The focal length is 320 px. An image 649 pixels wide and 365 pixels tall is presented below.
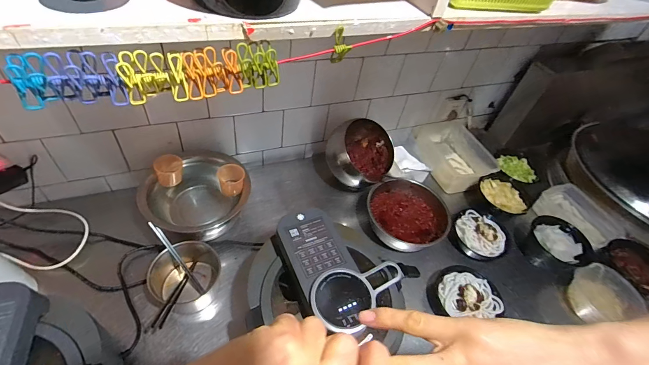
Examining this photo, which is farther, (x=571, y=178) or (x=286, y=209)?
(x=571, y=178)

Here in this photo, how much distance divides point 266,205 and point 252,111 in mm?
299

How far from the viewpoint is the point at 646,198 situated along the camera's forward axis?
1.12 meters

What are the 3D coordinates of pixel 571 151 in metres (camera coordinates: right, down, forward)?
(1.032, -0.130, 1.336)

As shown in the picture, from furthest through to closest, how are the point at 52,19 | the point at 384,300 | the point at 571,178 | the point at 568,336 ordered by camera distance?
1. the point at 571,178
2. the point at 384,300
3. the point at 52,19
4. the point at 568,336

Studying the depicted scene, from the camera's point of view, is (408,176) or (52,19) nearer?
(52,19)

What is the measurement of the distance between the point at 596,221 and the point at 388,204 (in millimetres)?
786

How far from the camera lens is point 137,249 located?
2.680 feet

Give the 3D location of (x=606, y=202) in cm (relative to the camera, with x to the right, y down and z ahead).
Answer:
(102.5, 7.1, 116.3)

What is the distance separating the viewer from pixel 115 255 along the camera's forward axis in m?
0.81

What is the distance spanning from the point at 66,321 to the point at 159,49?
0.50 metres

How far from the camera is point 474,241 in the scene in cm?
97.2

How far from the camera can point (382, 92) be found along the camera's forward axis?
43.69 inches

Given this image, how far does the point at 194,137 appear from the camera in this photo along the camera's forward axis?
92.7 cm

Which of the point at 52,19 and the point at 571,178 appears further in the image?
the point at 571,178

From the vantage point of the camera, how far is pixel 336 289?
58.3 centimetres

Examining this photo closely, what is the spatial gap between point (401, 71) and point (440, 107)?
0.30m

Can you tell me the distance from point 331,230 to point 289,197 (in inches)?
15.02

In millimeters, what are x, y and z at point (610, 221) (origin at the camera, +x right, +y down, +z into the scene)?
(1014, 138, 1136)

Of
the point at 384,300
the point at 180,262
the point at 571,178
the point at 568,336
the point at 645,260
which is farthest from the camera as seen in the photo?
the point at 571,178

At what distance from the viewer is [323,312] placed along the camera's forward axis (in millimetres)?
556

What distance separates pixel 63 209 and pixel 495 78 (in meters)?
1.60

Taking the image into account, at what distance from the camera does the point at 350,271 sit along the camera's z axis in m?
0.62
